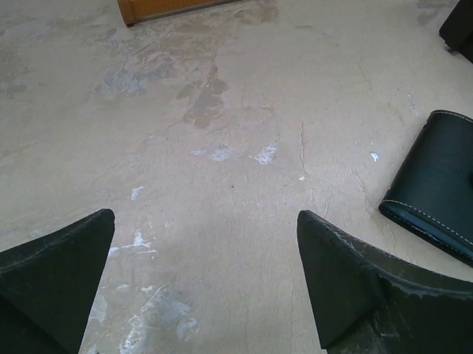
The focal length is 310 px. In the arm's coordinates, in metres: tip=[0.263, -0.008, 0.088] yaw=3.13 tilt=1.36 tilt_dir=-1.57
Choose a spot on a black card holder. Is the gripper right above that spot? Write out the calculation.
Black card holder: at (428, 199)
Where the gripper would land: (214, 257)
Offset right in the image: about 0.146 m
Offset up in the image: about 0.031 m
Image right, in the arm's axes = (cos(yaw), sin(yaw)) = (cos(3.13), sin(3.13)) = (-1.000, 0.012)
Image up, in the arm's axes = (-sin(yaw), cos(yaw)) = (-0.012, -1.000)
Move = offset right * image right + offset up * image up = 0.146 * (-1.000, 0.012) + 0.031 * (-0.012, -1.000) = (-0.146, -0.029) m
Target = tip + move = (0.263, -0.008) + (-0.146, -0.029) = (0.117, -0.037) m
Distance to move = sqrt((-0.146)^2 + (-0.029)^2) = 0.149 m
Lined up (within 0.02 m)? 0.149 >= 0.02, so no
